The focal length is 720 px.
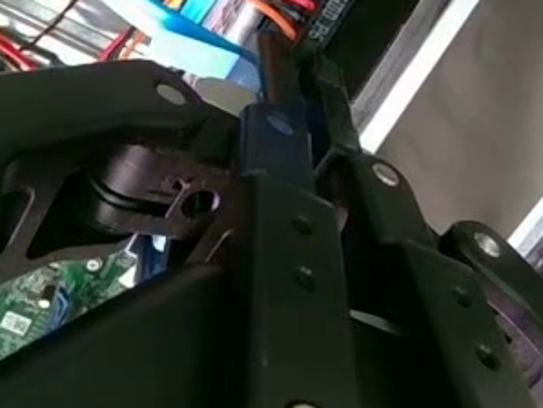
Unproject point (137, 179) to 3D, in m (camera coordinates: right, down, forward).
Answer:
(-0.020, -0.004, 0.109)

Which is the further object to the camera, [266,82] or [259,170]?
[266,82]

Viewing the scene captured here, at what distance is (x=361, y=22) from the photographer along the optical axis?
0.16m

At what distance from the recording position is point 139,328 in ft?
0.26

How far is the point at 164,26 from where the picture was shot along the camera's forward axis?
0.16 meters

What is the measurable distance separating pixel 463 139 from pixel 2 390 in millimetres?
217

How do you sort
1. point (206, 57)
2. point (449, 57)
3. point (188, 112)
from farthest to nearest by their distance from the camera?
point (449, 57) > point (206, 57) > point (188, 112)

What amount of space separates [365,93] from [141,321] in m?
0.10

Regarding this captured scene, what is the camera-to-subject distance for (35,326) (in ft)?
1.20

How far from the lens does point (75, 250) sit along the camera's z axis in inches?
4.41

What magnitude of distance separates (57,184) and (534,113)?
16.5 centimetres

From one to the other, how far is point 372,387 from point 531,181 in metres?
0.14

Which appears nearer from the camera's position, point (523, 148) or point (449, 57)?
point (523, 148)

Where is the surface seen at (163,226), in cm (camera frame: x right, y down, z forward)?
(-1.8, 0.4, 11.7)

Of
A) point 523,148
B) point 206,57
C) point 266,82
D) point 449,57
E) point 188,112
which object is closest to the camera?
point 188,112

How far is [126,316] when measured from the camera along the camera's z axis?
0.08 meters

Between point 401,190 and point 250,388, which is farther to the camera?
point 401,190

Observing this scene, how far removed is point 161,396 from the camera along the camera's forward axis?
0.07 meters

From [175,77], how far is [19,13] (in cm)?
21.5

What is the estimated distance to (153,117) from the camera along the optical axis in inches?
4.11

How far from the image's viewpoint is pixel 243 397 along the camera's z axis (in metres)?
0.07

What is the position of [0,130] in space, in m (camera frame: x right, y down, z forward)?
(-0.033, -0.009, 0.085)

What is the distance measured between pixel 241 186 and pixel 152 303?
0.082ft
